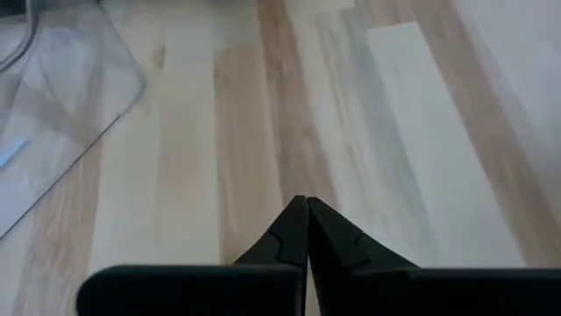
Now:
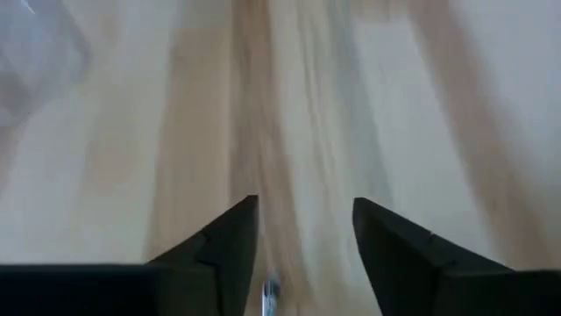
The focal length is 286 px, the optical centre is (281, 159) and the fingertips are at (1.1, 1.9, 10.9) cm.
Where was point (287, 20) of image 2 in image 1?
[309, 33]
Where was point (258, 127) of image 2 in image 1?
[296, 130]
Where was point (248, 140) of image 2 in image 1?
[289, 141]
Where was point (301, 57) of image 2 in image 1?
[325, 65]
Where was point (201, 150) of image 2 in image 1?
[251, 153]
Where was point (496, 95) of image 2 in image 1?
[503, 86]
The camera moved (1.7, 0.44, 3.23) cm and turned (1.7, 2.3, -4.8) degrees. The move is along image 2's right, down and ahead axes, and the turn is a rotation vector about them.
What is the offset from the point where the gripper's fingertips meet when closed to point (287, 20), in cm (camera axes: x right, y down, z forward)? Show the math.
Match in image 1: (309, 33)
Lens distortion: small
Without the rotation = (309, 33) rotated by (-1.7, -2.3, 4.8) degrees = (307, 46)
Disparity in y = 46 - 20 = 26 px
Pixels from centre = 46 - 159 = -113 px
Depth = (focal length * move down - pixels from centre * move ahead) / disparity = (286 * 0.44 - (-113) * 3.23) / 26 = (125.84 - (-364.99)) / 26 = 490.83 / 26 = 18.9 cm
Right of the camera = (x - centre x) * depth / focal length = (287 - 281) * 18.9 / 286 = 0.4 cm
Down from the camera = (y - centre y) * depth / focal length = (20 - 159) * 18.9 / 286 = -9.2 cm
From the fingertips = (right, down, depth) - fingertips = (0.4, -9.2, 18.9) - (1.1, 1.9, 10.9) = (-0.7, -11.1, 8.0) cm
If I closed now, would that point be between the fingertips? no
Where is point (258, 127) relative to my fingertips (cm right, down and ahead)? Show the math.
Match in image 1: (296, 130)
Lens distortion: small
Without the rotation = (296, 130) rotated by (-1.7, -2.3, 4.8) degrees = (287, 139)
Disparity in x = 287 - 258 = 29 px
Pixels from centre = 287 - 281 = 6 px
Depth = (focal length * move right - pixels from centre * move ahead) / disparity = (286 * 1.7 - 6 * 3.23) / 29 = (486.2 - 19.38) / 29 = 466.82 / 29 = 16.1 cm
Right of the camera = (x - centre x) * depth / focal length = (258 - 281) * 16.1 / 286 = -1.3 cm
Down from the camera = (y - centre y) * depth / focal length = (127 - 159) * 16.1 / 286 = -1.8 cm
From the fingertips = (right, down, depth) - fingertips = (-1.3, -1.8, 16.1) - (1.1, 1.9, 10.9) = (-2.4, -3.7, 5.2) cm
If I closed now, would that point be between the fingertips? no
